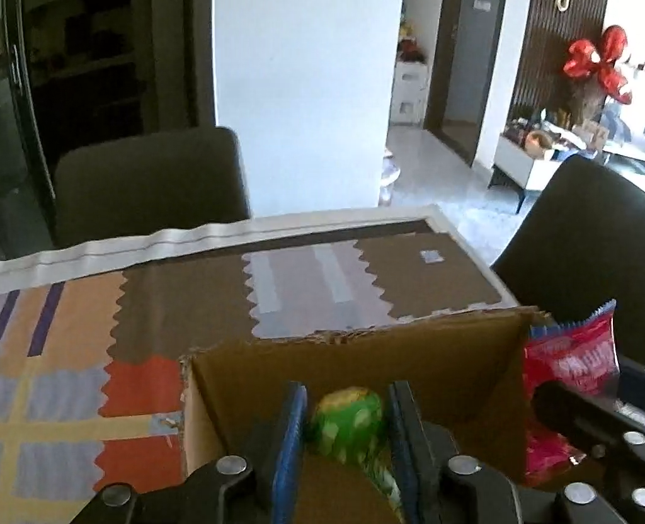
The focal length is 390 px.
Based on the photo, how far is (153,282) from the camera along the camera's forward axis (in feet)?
1.555

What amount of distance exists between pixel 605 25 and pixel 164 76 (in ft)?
8.830

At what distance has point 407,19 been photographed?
130.42 inches

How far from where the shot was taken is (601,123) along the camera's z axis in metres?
2.096

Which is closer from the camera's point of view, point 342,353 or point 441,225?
point 342,353

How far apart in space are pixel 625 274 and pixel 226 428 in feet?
2.254

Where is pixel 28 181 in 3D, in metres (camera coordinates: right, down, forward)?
(-1.201, -0.355, 1.225)

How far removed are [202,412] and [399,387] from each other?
0.472 ft

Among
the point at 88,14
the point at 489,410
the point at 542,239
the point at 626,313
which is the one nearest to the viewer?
the point at 489,410

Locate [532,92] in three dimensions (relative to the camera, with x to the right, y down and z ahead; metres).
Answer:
(1.328, -1.134, 2.072)

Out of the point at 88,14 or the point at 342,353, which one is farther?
the point at 88,14

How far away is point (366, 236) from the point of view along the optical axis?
567 millimetres

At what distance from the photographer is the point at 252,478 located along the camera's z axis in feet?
0.242

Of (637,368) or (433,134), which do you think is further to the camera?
(433,134)

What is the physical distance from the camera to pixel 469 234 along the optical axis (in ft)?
6.539

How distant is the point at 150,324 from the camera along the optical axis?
41.5 cm

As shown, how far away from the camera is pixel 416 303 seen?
45.7 centimetres

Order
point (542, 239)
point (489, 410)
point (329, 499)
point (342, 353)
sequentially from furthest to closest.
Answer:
point (542, 239), point (489, 410), point (329, 499), point (342, 353)

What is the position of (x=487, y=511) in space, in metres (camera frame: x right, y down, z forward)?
(0.030, 0.045, 0.056)

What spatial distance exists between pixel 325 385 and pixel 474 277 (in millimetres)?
344

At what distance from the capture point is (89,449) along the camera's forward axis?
0.283 metres

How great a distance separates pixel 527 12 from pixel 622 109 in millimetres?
1429

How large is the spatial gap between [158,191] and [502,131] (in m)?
2.300
